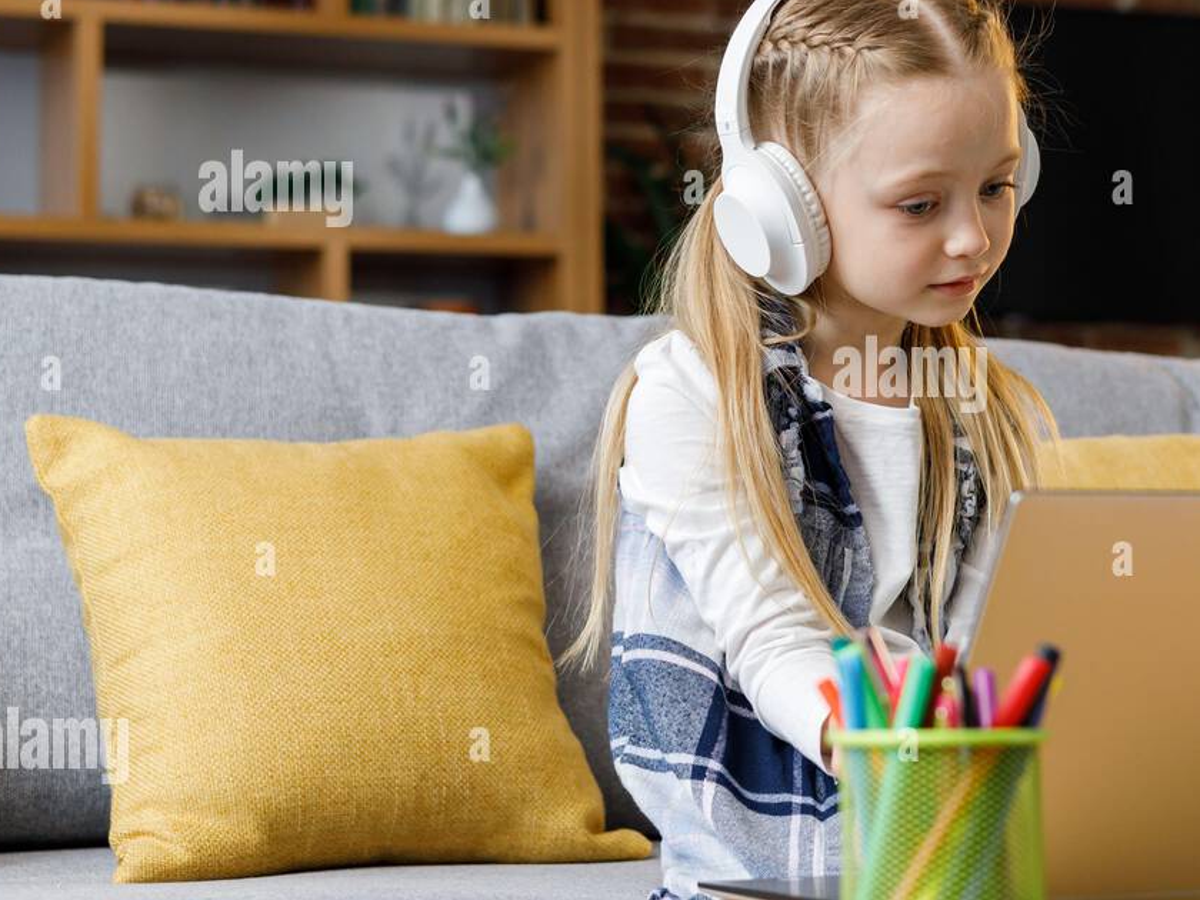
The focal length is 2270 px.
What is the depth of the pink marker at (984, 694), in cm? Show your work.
Edge pixels: (982, 667), (990, 728)
Physical span across the view: about 2.3 cm
Span in the image = sqrt((990 - 982)^2 + (728 - 667)^2) = 62 px
Distance = focal length * physical span / span in the image = 2270 * 2.3 / 62 = 84.2 cm
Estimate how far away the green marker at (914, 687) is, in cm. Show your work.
Edge pixels: (922, 653), (904, 730)
Physical span across the view: about 2.9 cm
Span in the image = sqrt((922 - 904)^2 + (730 - 653)^2) = 79 px
Distance = focal length * physical span / span in the image = 2270 * 2.9 / 79 = 83.3 cm
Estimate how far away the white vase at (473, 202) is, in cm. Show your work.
Edge pixels: (470, 169), (470, 235)
Physical span across the view: about 12.0 cm
Span in the image = 235 - 169 = 66 px
Distance = focal length * physical span / span in the image = 2270 * 12.0 / 66 = 412.7 cm
